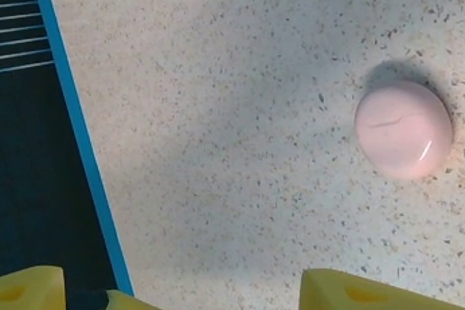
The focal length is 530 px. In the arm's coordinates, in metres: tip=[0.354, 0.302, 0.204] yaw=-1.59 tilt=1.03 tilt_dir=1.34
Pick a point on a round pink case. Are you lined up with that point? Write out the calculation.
Round pink case: at (402, 130)
Spot straight below the gripper: right of the picture
Error right in the picture ≈ -0.079 m
Error up in the picture ≈ -0.027 m
Picture right, in the arm's axes = (cos(yaw), sin(yaw)) = (cos(-1.59), sin(-1.59)) = (-0.019, -1.000)
Picture up, in the arm's axes = (-sin(yaw), cos(yaw)) = (1.000, -0.019)
Move = error right × picture right + error up × picture up = -0.079 × (-0.019, -1.000) + (-0.027) × (1.000, -0.019) = (-0.025, 0.080) m
Goal = tip + move = (0.354, 0.302) + (-0.025, 0.080) = (0.329, 0.382) m
Length of the move = √((-0.025)² + 0.080²) = 0.084 m
Lined up (within 0.02 m)? 0.084 ≥ 0.02, so no
